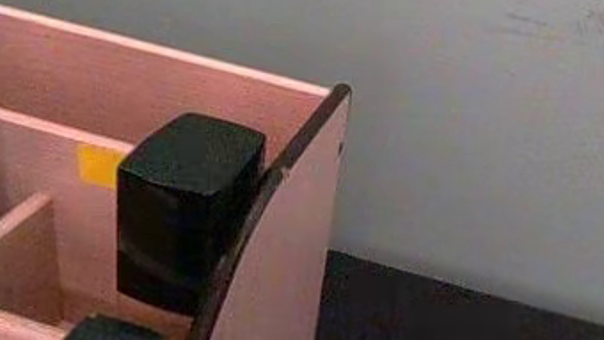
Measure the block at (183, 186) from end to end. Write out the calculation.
Actual span ≈ 5.3 cm
Opposite edges: (133, 297), (214, 119)
Span in the image = sqrt((214 - 133)^2 + (297 - 119)^2) = 196 px
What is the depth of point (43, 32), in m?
0.27
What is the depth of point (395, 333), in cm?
34.4
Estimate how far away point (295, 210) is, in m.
0.22
